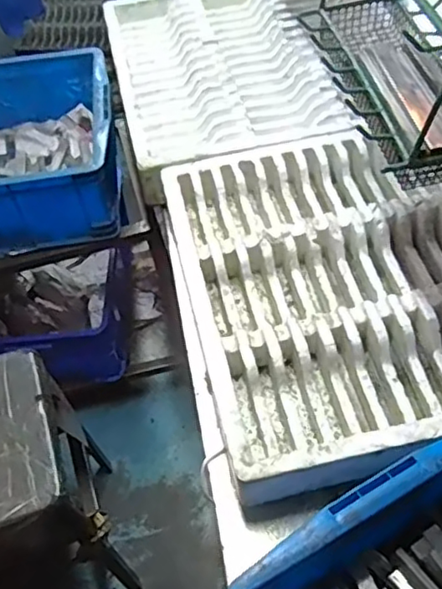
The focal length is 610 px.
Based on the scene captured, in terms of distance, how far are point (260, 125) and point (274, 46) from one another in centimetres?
24.1

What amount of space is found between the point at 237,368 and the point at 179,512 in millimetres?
664

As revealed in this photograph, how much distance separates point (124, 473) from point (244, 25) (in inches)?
39.15

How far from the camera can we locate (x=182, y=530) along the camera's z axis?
1307 millimetres

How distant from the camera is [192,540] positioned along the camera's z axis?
129.0 centimetres

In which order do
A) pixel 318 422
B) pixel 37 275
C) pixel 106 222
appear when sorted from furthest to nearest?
1. pixel 37 275
2. pixel 106 222
3. pixel 318 422

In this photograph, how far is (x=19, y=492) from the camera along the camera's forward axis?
32.91 inches

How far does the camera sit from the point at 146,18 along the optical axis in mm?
1299

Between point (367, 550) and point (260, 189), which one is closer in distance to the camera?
point (367, 550)

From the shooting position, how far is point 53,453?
87.0 cm

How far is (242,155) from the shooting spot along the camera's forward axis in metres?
0.993

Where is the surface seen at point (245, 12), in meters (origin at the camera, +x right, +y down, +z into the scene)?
(0.050, -0.564, 1.284)

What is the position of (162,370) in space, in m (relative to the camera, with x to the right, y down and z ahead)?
(-0.139, 0.183, 1.460)

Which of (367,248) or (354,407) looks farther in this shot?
(367,248)

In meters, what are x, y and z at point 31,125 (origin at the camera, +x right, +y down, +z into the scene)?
(-0.381, -0.336, 1.269)

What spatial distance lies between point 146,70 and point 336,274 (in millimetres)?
584

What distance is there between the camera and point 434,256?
2.880 ft

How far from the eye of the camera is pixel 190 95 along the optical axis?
1134 mm

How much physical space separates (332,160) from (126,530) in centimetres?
88.5

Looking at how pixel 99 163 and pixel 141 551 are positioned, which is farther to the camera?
pixel 141 551

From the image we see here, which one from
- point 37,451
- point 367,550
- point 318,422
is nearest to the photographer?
point 367,550

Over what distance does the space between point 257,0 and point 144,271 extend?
0.723m

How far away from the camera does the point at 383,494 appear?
56.7 cm
